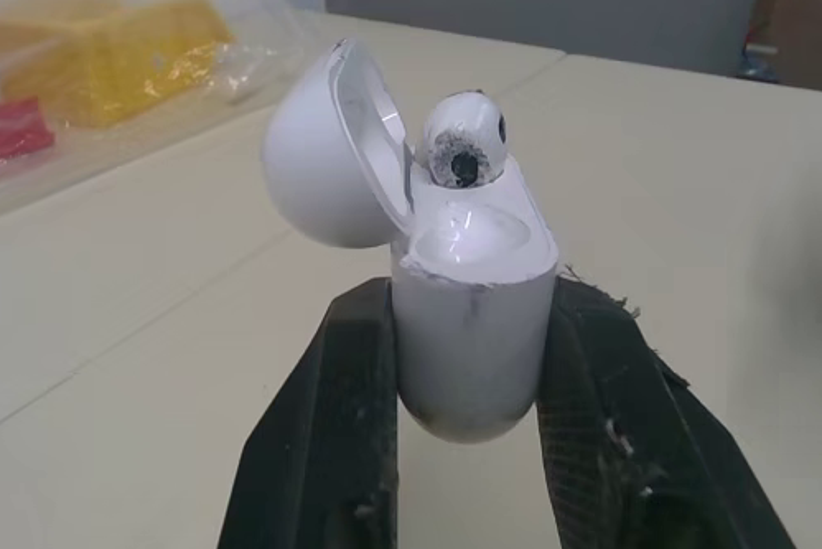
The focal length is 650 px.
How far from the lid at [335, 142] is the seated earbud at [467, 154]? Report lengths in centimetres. The distance separating the seated earbud at [467, 154] and the lid at [335, 142] is roughly 1.8 cm.
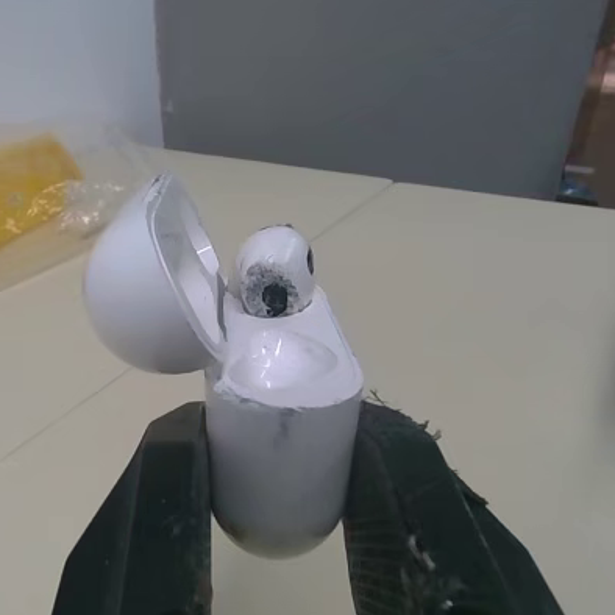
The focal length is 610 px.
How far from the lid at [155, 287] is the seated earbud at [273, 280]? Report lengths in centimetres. The distance separating the seated earbud at [273, 280] and the lid at [155, 287] is roughly 1.7 cm.
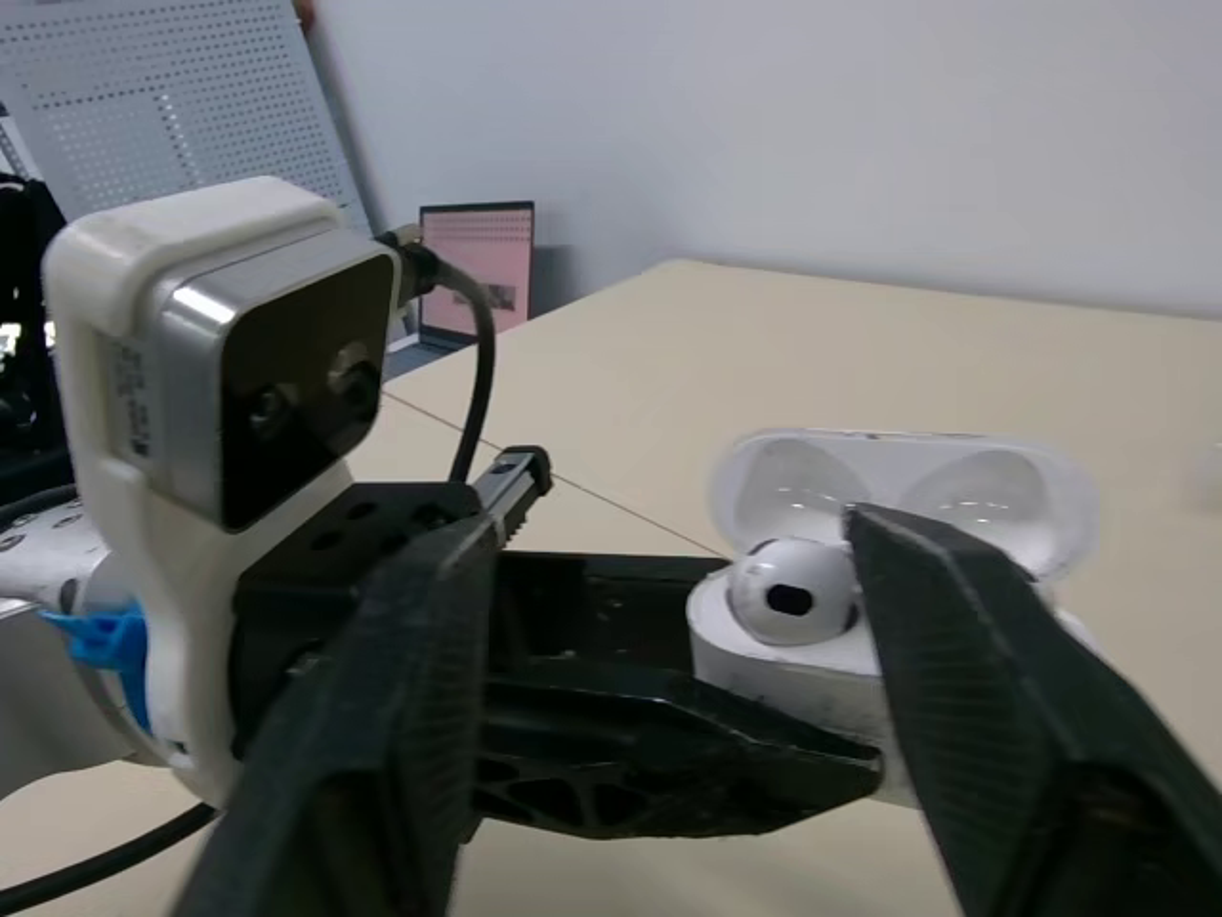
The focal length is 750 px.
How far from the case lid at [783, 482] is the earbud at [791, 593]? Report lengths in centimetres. The distance separating the earbud at [791, 593] and the case lid at [783, 482] is roughly 1.9 cm.
